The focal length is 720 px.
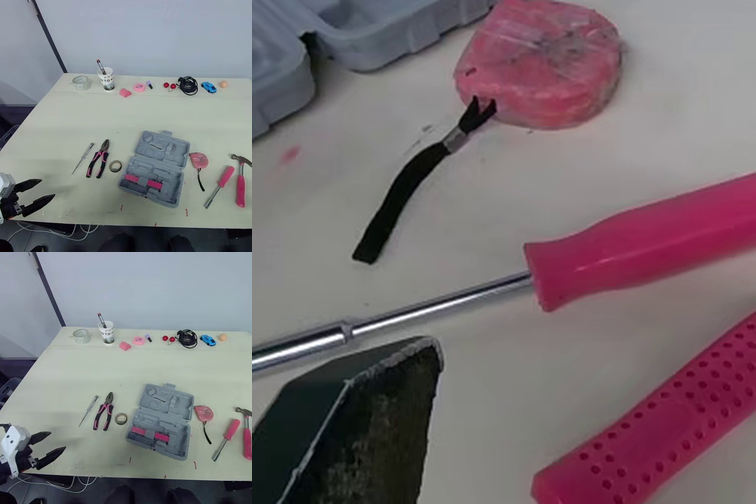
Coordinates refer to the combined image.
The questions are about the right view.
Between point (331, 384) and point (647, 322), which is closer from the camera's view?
point (331, 384)

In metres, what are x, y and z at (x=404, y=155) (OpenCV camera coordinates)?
(-0.037, -0.035, 0.282)

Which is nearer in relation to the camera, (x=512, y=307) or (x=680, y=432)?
(x=680, y=432)

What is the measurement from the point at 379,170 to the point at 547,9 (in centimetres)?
9.5

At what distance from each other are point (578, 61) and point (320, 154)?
0.340ft

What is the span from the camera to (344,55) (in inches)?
12.13

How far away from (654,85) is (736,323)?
0.118m

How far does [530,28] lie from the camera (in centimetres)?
29.3

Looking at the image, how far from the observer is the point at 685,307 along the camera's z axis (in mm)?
219

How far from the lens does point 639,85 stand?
28.3cm

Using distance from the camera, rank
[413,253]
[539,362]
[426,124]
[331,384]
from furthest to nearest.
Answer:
[426,124]
[413,253]
[539,362]
[331,384]

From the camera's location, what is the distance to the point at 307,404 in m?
0.071

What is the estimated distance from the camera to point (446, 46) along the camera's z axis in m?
0.320

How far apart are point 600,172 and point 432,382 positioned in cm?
17.2

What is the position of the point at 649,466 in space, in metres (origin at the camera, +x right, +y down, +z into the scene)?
(0.037, 0.056, 0.181)

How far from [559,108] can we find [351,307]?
4.21 inches

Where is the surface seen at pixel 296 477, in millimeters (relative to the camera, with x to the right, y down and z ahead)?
(-18, 19, 63)

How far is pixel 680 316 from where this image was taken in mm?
217

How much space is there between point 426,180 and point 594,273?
8.0 centimetres

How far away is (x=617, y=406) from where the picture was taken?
202 mm

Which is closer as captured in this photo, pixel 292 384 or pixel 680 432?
pixel 292 384

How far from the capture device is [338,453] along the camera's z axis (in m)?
0.069

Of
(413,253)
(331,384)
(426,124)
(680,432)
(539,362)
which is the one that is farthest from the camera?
(426,124)
